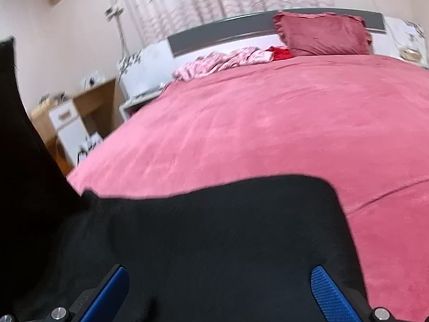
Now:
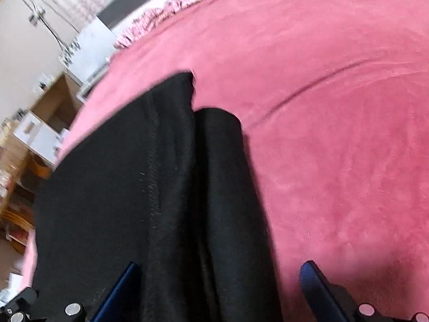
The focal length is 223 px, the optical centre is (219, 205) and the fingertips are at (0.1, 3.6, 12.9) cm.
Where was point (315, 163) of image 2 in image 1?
[400, 266]
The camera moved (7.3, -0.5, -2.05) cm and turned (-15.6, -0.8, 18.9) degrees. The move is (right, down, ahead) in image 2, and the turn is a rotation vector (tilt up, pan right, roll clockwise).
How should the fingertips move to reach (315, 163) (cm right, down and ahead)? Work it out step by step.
Match in image 1: (400, 266)
Lens distortion: too large to triangulate
Estimated depth ~ 14.0 cm
Right of the camera ~ 6.5 cm
Down from the camera ~ -2.9 cm
Offset = (right, down, depth) - fingertips = (6.5, -2.9, 14.0) - (0.1, 3.6, 12.9) = (6.4, -6.5, 1.1) cm
If I closed now, would that point be between the fingertips? no
